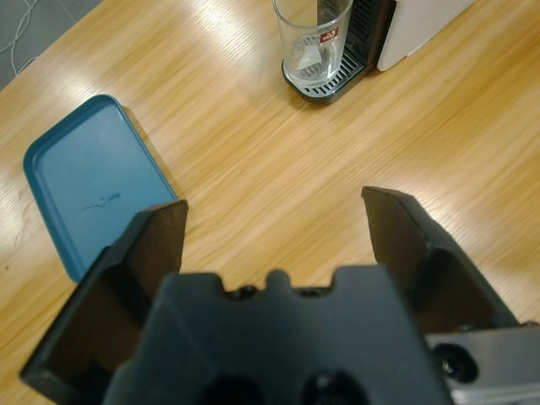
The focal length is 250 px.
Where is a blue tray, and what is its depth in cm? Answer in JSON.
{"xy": [93, 173], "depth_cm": 34.9}
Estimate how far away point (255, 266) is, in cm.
30.1
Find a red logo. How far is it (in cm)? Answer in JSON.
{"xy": [329, 35], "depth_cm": 22.5}
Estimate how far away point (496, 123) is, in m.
0.29
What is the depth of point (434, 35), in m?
0.31
